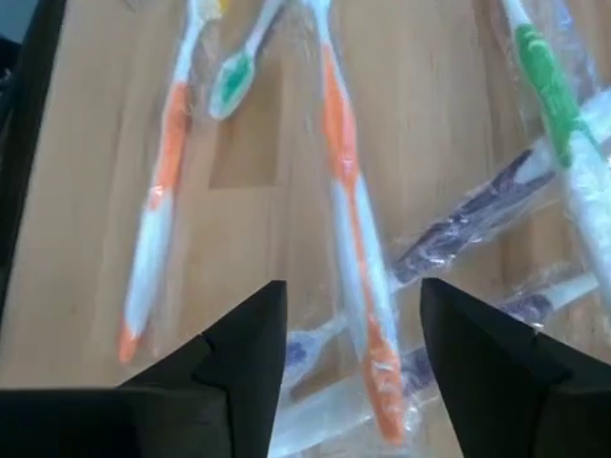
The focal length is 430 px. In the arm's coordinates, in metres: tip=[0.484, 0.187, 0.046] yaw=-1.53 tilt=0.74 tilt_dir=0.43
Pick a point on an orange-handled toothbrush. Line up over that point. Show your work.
Orange-handled toothbrush: pixel (352, 234)
Going straight down, the gripper lands at: (378, 302)
Error right in the picture ≈ -0.008 m
Error up in the picture ≈ 0.021 m
Picture right, in the arm's axes = (cos(yaw), sin(yaw)) = (cos(-1.53), sin(-1.53)) = (0.041, -0.999)
Picture up, in the arm's axes = (-sin(yaw), cos(yaw)) = (0.999, 0.041)
Move = error right × picture right + error up × picture up = -0.008 × (0.041, -0.999) + 0.021 × (0.999, 0.041) = (0.021, 0.009) m
Target = tip + move = (0.484, 0.187) + (0.021, 0.009) = (0.505, 0.196) m
Distance to move = √(0.021² + 0.009²) = 0.023 m
Lined up before the move (within 0.02 m)? 0.023 ≥ 0.02, so no
